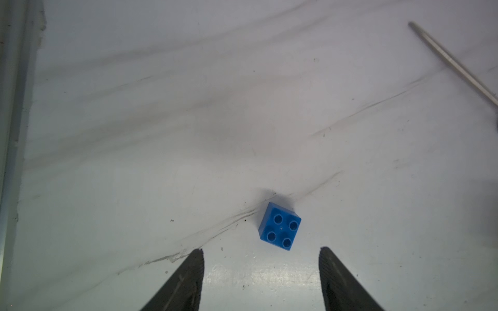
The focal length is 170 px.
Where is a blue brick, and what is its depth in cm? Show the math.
Pixel: (281, 223)
Edges: (262, 219), (296, 233)
Span in the image = √((296 - 262)² + (233 - 219)²) = 37 px
Physical span ≈ 3.4 cm
Depth = focal length × physical span / span in the image = 170 × 3.4 / 37 = 15.6 cm
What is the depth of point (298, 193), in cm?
18.5
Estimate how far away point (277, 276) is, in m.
0.183
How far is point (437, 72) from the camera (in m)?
0.210
